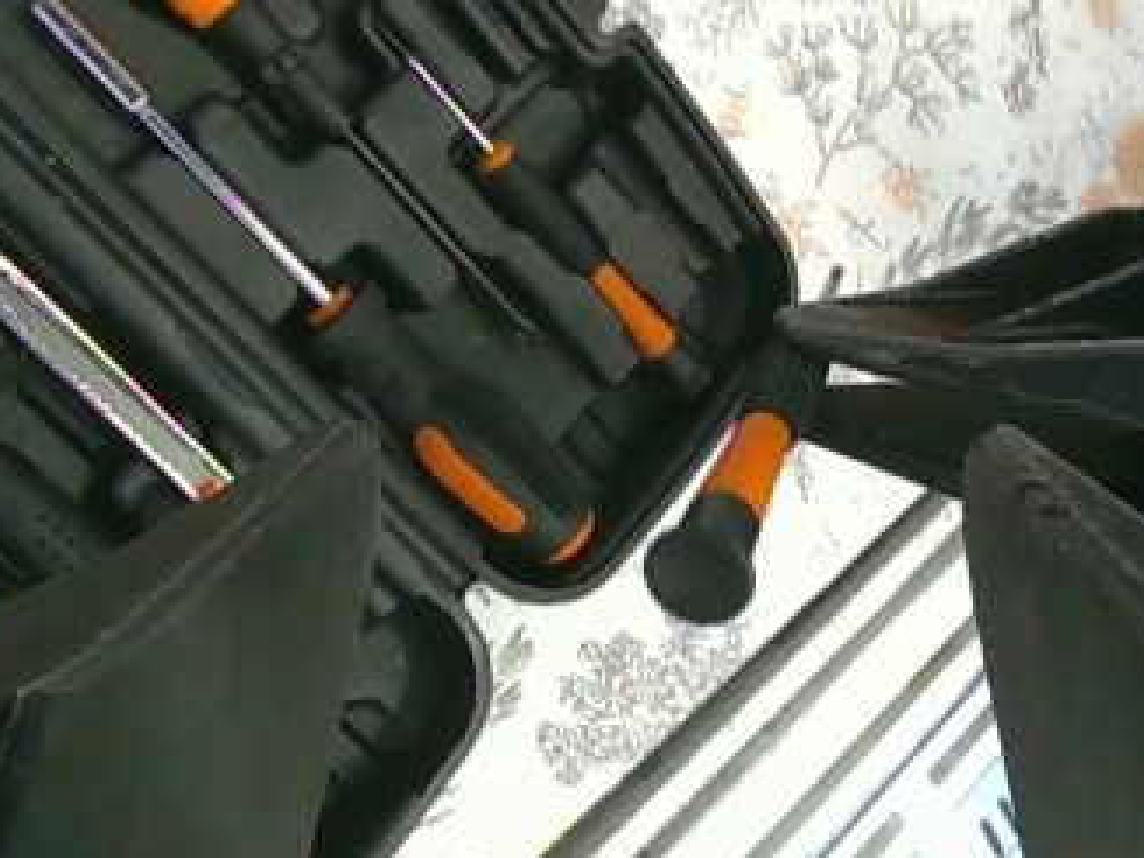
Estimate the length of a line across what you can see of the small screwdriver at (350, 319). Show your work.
Real size: about 19.6 cm
Edges: (34, 3), (579, 548)
Apparent size = sqrt((579 - 34)^2 + (548 - 3)^2) = 771 px
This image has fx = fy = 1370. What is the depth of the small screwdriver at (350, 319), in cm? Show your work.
Depth = focal length * real size / apparent size = 1370 * 19.6 / 771 = 34.8 cm
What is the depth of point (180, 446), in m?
0.328
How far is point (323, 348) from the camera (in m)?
0.349
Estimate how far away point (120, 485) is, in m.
0.329
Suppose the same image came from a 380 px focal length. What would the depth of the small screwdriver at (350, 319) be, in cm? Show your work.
Depth = focal length * real size / apparent size = 380 * 19.6 / 771 = 9.7 cm
